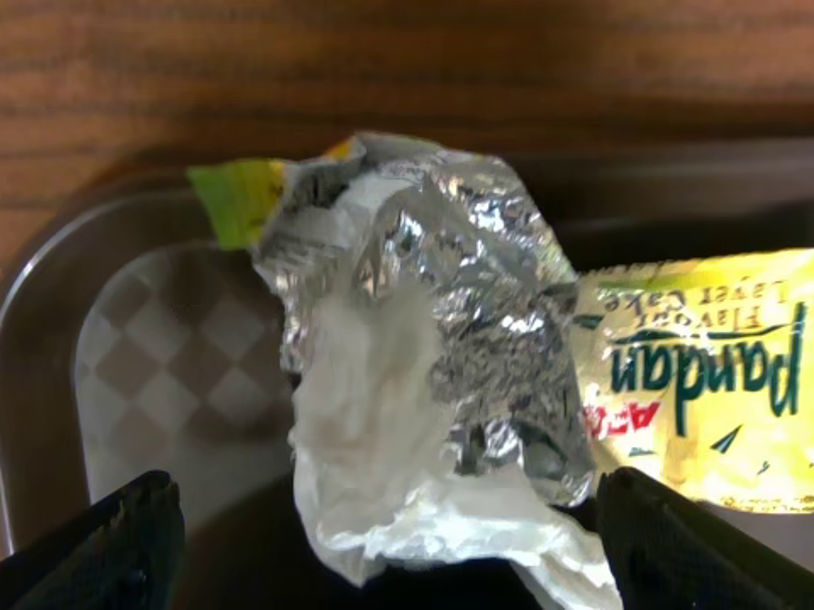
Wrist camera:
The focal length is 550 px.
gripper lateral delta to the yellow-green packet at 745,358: 0.08 m to the right
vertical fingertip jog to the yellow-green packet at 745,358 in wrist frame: 0.01 m up
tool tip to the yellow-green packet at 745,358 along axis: 0.03 m
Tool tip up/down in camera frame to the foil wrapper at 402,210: Up
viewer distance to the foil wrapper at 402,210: 0.08 m
